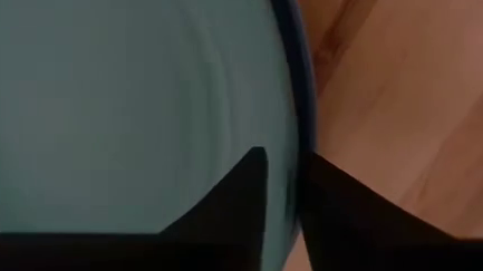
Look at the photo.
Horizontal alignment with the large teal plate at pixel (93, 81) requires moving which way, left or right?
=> left
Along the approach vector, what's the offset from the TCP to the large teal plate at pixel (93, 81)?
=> roughly 59mm
